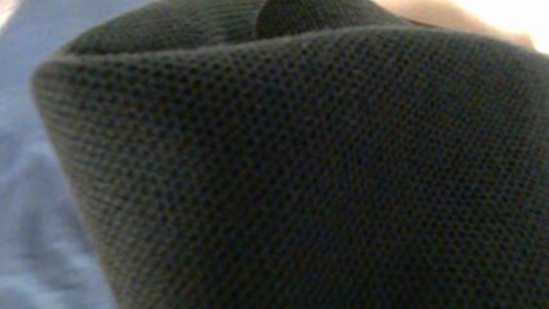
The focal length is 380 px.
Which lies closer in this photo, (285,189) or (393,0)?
(285,189)

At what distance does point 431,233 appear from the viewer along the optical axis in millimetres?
60

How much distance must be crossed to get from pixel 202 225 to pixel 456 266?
4.1 centimetres

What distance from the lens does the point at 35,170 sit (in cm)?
28.9

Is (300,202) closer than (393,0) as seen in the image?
Yes

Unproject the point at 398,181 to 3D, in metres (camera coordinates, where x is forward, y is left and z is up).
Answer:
(0.062, -0.021, -0.005)

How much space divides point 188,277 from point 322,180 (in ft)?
0.082

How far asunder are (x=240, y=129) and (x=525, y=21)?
27.8cm

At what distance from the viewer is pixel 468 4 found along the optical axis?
0.844 ft

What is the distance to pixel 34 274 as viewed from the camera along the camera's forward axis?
0.267 meters

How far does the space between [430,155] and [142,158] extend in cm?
4.7

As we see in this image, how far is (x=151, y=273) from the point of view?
0.186 feet

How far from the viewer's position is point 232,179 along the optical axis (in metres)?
0.057

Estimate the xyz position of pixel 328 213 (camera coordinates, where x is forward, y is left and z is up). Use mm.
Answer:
(59, -9, -9)

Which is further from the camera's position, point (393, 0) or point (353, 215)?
point (393, 0)

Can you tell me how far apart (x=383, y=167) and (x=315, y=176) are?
0.012 metres

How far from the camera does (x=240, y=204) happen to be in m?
0.057

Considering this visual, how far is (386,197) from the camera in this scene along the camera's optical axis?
0.200 ft

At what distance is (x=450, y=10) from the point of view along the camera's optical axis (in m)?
0.269

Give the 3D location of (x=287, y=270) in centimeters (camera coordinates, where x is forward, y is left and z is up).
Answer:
(5.6, -0.2, -1.8)

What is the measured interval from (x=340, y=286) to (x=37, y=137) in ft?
1.002
